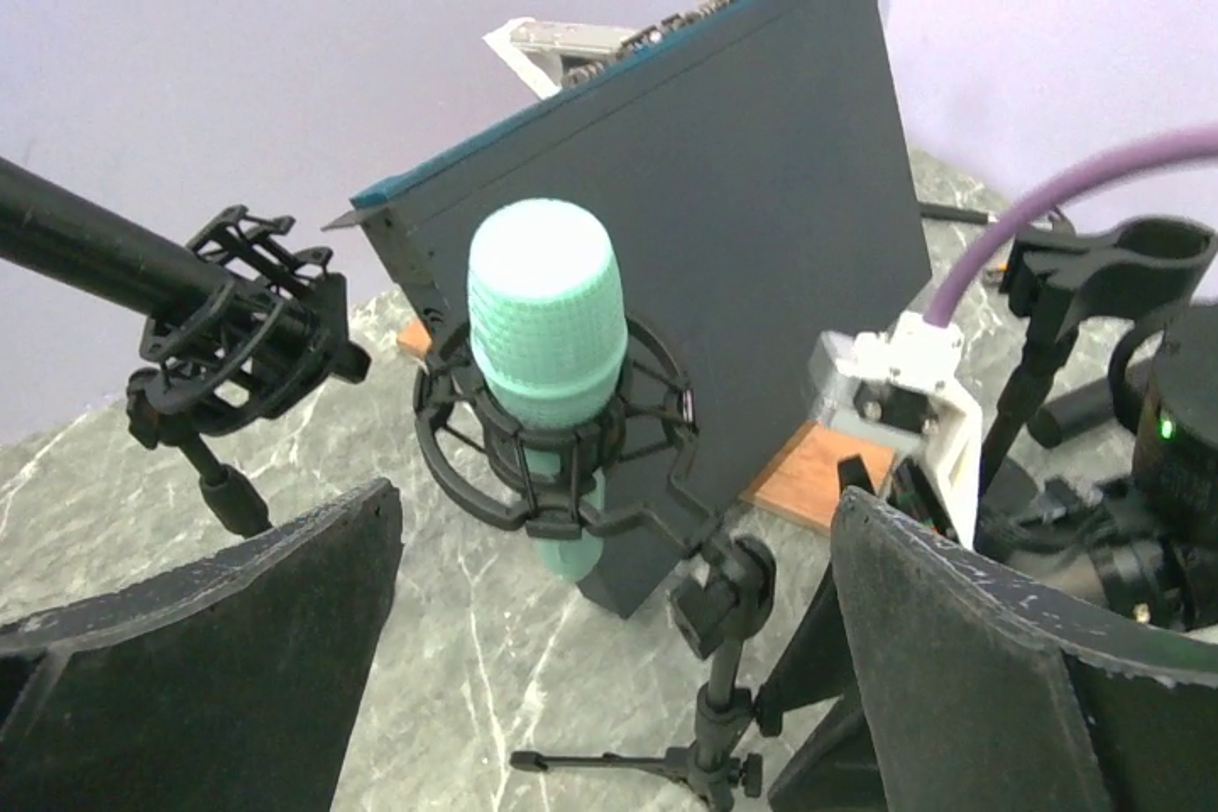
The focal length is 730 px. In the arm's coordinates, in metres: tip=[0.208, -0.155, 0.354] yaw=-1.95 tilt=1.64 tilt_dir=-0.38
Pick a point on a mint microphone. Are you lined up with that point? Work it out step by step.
Mint microphone: pixel (547, 322)
Going straight down, the gripper lands: below the picture
Gap right in the picture ≈ -0.020 m
Gap up in the picture ≈ 0.055 m
Picture right, in the arm's axes = (cos(yaw), sin(yaw)) = (cos(-1.95), sin(-1.95)) = (-0.370, -0.929)
Picture up, in the arm's axes = (-sin(yaw), cos(yaw)) = (0.929, -0.370)
Move = gap right * picture right + gap up * picture up = -0.020 * (-0.370, -0.929) + 0.055 * (0.929, -0.370) = (0.058, -0.002) m
Target = tip + move = (0.208, -0.155) + (0.058, -0.002) = (0.266, -0.157) m
Distance to move = sqrt(0.058^2 + (-0.002)^2) = 0.058 m
Lined up (within 0.02 m)? 0.058 >= 0.02, so no
